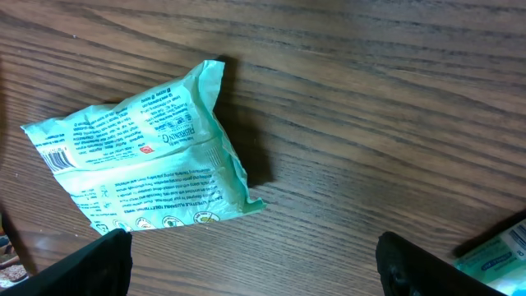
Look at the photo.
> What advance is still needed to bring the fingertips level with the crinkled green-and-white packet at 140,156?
Close to 1.7 in.
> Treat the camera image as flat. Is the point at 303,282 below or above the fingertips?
In the camera image, the point at 303,282 is below the fingertips.
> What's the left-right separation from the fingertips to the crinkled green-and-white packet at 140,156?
Estimate: 2.3 in to the left.
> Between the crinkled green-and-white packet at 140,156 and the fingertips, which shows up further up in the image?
In the image, the crinkled green-and-white packet at 140,156 appears further up.
